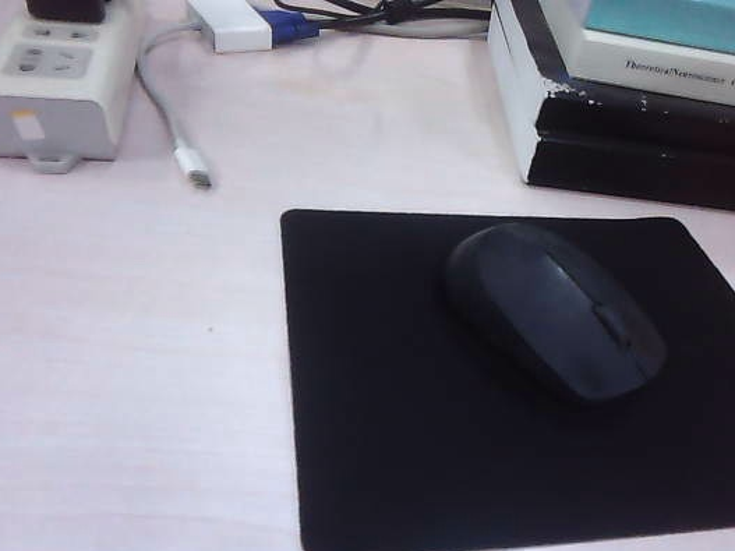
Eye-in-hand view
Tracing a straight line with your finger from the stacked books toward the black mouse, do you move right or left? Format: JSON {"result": "left"}
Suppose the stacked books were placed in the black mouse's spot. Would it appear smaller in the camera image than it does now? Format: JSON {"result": "no"}
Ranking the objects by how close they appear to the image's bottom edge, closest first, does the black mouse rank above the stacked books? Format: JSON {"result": "yes"}
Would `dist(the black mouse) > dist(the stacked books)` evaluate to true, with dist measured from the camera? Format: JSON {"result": "no"}
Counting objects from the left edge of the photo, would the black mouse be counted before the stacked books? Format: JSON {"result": "yes"}
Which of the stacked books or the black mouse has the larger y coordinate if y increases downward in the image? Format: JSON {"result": "the black mouse"}
